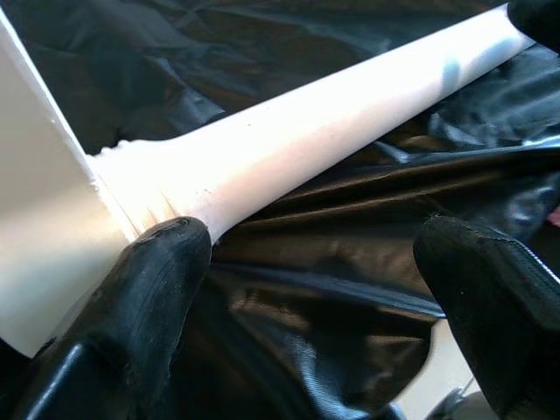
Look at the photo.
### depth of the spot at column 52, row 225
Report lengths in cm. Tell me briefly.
The camera sees the spot at column 52, row 225 at a depth of 8.3 centimeters.

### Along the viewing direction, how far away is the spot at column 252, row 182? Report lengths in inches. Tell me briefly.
The estimated depth of the spot at column 252, row 182 from the camera is 4.8 inches.

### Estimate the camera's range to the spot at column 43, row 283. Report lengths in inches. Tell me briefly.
The spot at column 43, row 283 has a depth from the camera of 3.2 inches.

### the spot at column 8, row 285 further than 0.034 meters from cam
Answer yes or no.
Yes.

